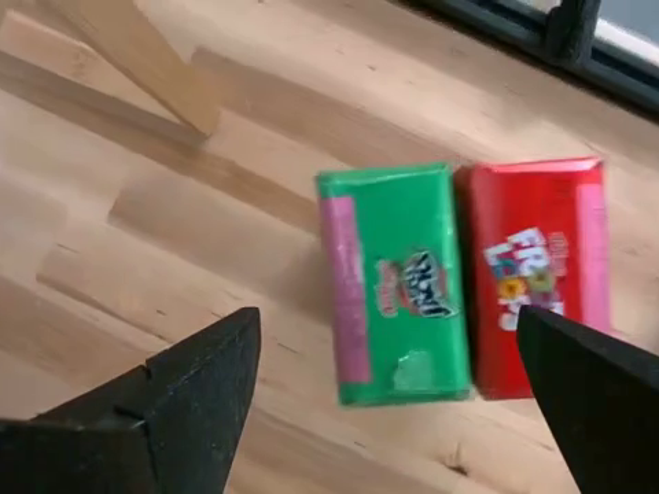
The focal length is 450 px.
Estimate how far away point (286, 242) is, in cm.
25.2
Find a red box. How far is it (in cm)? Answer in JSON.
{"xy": [530, 203], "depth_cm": 13.4}
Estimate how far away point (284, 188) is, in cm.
25.3
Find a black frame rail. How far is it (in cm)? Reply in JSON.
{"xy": [552, 36], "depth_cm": 23.5}
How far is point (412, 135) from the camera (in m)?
0.255
